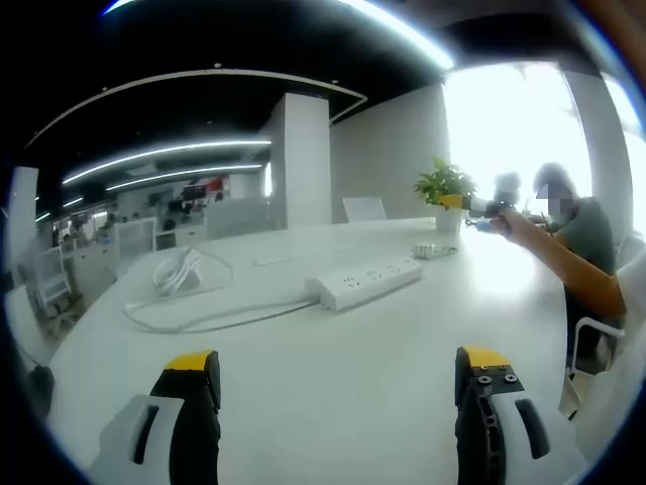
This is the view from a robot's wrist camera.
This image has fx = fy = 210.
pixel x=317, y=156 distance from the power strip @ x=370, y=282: 9.7 feet
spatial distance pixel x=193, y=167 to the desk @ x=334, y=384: 15.5 feet
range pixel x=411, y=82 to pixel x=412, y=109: 1.3 feet
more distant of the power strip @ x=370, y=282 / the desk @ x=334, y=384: the power strip
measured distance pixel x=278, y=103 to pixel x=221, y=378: 11.6 feet
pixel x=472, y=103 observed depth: 4.6 feet
